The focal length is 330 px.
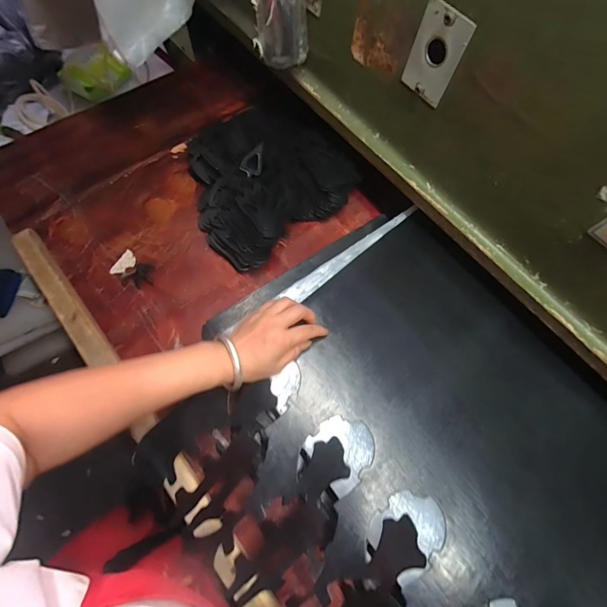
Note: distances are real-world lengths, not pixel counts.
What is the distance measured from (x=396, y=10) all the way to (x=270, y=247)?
1.067 ft

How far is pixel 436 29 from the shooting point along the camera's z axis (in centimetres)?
35.6

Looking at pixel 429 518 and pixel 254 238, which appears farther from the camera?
pixel 254 238

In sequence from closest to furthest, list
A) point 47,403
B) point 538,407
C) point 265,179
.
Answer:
point 47,403 < point 538,407 < point 265,179

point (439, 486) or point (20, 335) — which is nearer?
point (439, 486)

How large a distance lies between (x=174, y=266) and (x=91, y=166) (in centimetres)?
25.2

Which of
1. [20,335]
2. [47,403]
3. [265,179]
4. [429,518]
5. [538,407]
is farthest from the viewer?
[20,335]

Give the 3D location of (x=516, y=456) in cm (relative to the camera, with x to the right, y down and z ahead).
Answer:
(26.7, 19.1, 41.8)

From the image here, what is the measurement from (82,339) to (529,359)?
0.613 meters

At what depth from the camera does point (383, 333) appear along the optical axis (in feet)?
1.519

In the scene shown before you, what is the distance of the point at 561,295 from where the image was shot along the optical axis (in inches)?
16.69

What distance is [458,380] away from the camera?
0.447 metres

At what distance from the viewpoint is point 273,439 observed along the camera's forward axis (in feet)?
1.323

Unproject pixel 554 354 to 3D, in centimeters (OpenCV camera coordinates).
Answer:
(34.9, 7.1, 46.3)

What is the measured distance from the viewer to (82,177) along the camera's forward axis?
584 millimetres

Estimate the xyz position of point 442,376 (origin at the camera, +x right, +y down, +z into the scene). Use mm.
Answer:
(186, 98, 448)

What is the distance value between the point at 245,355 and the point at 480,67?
395 mm

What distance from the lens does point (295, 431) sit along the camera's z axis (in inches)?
16.10

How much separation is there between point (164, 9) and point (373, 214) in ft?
1.371

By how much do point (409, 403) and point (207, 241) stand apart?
1.294ft

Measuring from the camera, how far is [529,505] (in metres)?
0.398

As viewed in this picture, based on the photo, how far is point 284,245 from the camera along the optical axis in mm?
563
